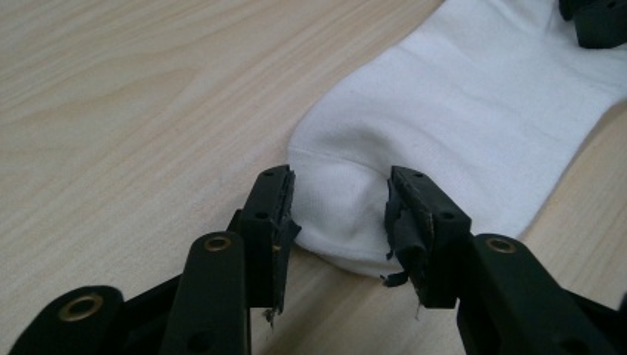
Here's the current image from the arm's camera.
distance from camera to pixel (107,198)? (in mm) around 112 mm
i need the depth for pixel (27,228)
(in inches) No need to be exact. around 4 in
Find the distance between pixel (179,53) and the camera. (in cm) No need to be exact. around 14 cm
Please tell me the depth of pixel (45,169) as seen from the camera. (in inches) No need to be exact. around 5 in
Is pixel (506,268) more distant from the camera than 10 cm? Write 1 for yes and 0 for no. 0
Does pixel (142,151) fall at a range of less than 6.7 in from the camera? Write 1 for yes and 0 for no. 1
